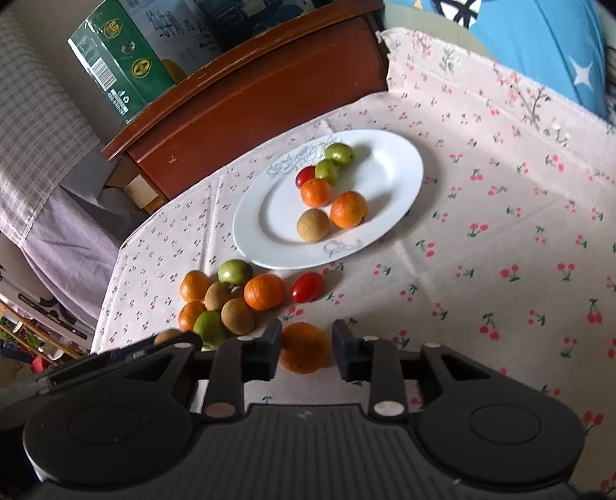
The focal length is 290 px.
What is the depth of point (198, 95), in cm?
35.1
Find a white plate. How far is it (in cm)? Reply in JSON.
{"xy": [385, 170], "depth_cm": 26.6}
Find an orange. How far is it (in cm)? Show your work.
Location: (264, 292)
Opposite edges: (244, 298), (284, 285)
Size in the image = √((284 − 244)² + (298 − 285)²) = 42 px
Actual size ≈ 3.3 cm
Depth = focal length × actual size / size in the image = 290 × 3.3 / 42 = 22.8 cm
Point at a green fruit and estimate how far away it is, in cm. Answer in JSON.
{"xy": [341, 153], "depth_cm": 28.4}
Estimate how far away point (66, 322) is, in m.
0.669
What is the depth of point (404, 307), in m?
0.179
